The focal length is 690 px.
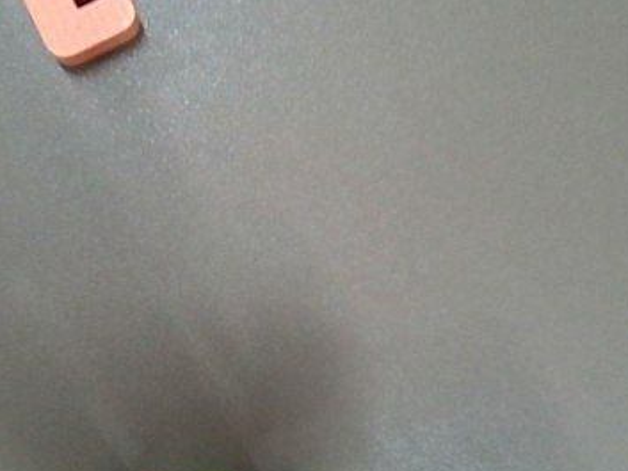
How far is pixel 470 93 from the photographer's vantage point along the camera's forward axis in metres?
0.158

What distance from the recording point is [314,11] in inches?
6.04

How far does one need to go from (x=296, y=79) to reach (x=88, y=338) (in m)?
0.074

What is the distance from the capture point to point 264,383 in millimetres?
154

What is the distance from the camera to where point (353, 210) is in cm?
15.5

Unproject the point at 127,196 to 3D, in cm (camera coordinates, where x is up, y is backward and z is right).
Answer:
(0.9, -15.0, -4.1)

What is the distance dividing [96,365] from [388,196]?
7.5cm

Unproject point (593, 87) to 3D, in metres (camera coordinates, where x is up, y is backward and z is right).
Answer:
(0.032, -0.161, 0.060)

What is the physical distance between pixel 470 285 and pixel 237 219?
54mm

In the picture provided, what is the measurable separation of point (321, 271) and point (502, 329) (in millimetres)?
43

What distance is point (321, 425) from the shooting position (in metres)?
0.155

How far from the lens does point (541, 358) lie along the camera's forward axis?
161mm

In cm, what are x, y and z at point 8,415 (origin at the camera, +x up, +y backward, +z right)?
(-4.1, -14.7, -6.9)

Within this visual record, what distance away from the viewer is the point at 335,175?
6.09 inches

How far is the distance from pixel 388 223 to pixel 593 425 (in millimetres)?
66

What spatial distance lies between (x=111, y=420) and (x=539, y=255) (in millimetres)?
103

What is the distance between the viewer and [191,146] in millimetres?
151

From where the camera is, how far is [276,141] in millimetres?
153
